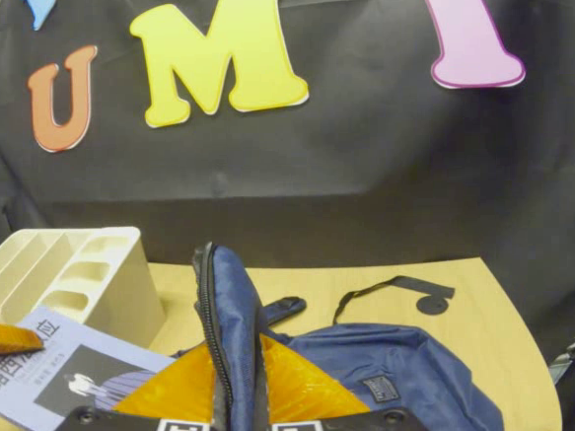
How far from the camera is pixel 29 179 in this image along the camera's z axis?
0.720m

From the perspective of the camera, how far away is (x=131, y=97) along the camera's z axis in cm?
61.1

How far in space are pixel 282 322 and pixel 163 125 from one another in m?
0.489

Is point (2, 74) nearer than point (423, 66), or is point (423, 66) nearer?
point (423, 66)

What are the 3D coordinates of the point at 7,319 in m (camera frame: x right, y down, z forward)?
(-0.387, 0.171, 0.306)

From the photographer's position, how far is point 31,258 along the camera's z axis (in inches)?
17.69

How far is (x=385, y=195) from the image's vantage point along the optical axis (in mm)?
550

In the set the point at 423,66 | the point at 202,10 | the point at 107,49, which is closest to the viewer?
the point at 423,66

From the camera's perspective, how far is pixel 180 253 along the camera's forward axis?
2.320ft

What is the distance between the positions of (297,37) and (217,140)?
0.871 ft

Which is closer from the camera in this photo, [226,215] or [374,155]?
[374,155]

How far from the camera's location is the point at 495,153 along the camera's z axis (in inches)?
18.15

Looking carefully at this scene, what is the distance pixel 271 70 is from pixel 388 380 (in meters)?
0.557

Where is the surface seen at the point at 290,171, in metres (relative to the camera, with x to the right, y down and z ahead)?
(0.007, -0.090, 0.576)

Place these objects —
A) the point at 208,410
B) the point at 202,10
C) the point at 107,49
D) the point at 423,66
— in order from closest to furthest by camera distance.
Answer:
the point at 208,410
the point at 423,66
the point at 202,10
the point at 107,49

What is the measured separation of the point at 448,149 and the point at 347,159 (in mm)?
176

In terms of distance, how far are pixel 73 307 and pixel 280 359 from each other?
374 mm

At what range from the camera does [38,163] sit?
70.7 cm

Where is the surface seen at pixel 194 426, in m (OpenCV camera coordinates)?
(-0.021, 0.061, 0.063)

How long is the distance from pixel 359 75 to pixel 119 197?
0.596 m

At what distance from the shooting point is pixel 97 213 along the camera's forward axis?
72.8 cm

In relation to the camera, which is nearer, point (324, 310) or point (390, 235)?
point (324, 310)

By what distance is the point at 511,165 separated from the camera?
1.506 feet
